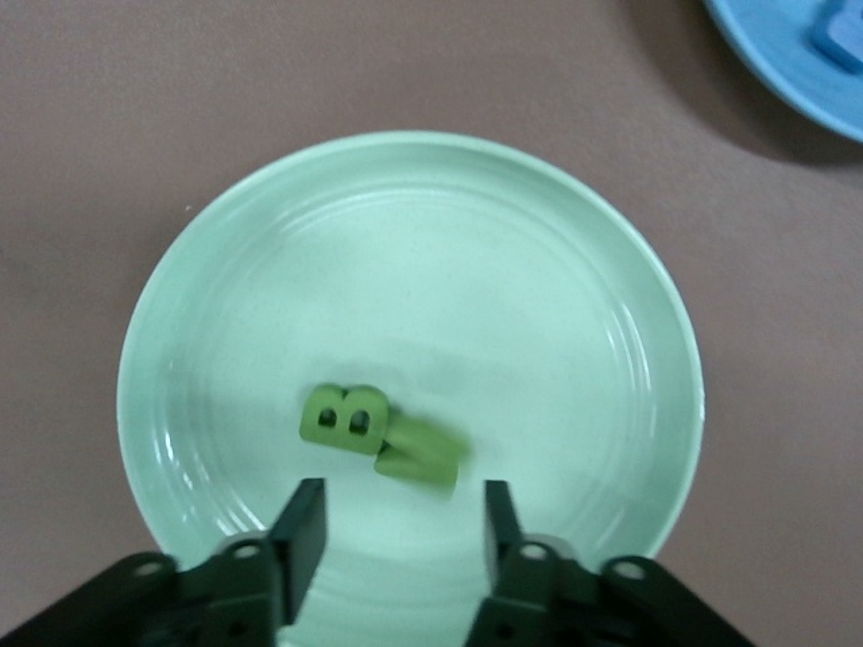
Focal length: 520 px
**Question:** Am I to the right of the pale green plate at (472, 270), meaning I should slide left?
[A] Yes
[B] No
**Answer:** B

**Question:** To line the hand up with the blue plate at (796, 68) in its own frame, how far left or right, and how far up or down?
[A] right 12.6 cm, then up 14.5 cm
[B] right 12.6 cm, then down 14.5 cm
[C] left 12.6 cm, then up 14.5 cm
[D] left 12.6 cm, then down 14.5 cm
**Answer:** A

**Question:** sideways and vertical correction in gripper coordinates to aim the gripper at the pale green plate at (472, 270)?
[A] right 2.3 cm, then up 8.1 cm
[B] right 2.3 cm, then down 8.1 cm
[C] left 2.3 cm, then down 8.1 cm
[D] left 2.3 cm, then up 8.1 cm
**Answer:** A

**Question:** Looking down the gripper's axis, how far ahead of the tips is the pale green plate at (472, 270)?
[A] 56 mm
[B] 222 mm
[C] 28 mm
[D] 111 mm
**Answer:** C

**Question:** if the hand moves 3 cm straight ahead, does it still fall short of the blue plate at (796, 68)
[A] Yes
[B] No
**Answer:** B

